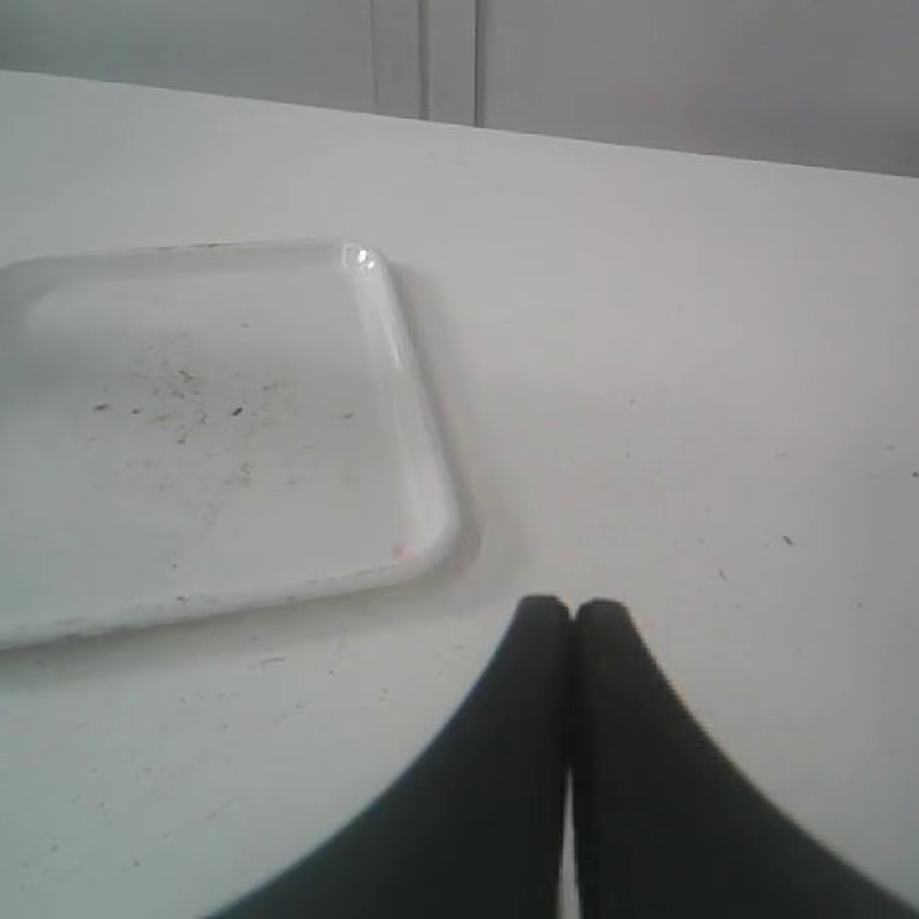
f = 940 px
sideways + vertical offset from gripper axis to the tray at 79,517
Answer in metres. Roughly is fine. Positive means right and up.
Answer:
[-0.18, -0.08]
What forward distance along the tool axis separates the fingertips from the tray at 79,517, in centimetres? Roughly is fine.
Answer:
22
